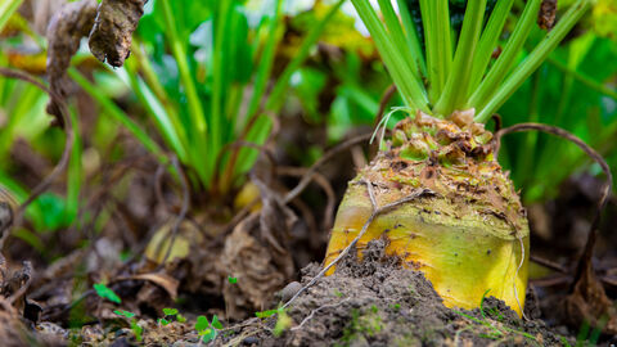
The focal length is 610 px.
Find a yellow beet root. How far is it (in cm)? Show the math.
Location: (442, 219)
Edge pixels: (360, 172), (525, 270)
Size in the image = sqrt((525 - 360)^2 + (270 - 172)^2) = 192 px
Real size ≈ 11.4 cm
Distance from the camera = focal length * real size / size in the image = 610 * 11.4 / 192 = 36.2 cm
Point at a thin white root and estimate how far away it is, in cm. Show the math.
Location: (361, 231)
Edge pixels: (282, 307), (428, 189)
Size in the image = sqrt((428 - 282)^2 + (307 - 189)^2) = 188 px
Real size ≈ 11.3 cm
Distance from the camera = focal length * real size / size in the image = 610 * 11.3 / 188 = 36.7 cm
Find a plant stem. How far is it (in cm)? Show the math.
Location: (118, 115)
Edge pixels: (70, 68), (167, 161)
Size in the image = sqrt((167 - 70)^2 + (161 - 68)^2) = 134 px
Real size ≈ 12.2 cm
Distance from the camera = focal length * real size / size in the image = 610 * 12.2 / 134 = 55.5 cm
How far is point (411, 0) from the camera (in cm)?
42.3
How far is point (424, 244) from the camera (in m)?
0.358
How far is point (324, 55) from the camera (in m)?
0.689
